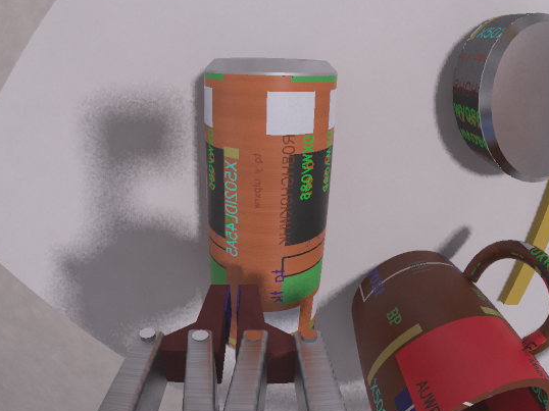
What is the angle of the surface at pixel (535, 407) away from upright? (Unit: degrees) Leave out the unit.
0

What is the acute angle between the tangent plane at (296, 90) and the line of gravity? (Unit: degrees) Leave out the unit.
73

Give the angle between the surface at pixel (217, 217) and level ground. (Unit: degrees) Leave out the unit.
51

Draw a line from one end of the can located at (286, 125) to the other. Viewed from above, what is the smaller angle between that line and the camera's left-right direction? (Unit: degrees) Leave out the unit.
88

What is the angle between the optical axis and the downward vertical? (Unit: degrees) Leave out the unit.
23

